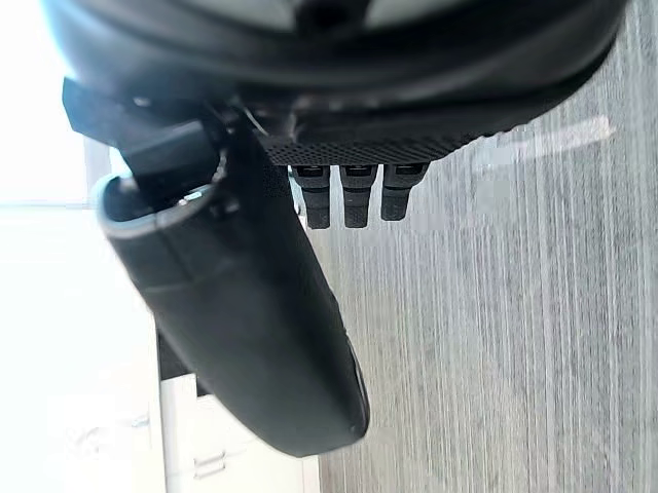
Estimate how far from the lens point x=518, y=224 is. 66.3cm.
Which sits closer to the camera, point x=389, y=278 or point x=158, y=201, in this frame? Point x=158, y=201.
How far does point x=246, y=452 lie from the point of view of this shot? 139.6cm.
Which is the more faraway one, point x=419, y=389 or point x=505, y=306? Point x=419, y=389.
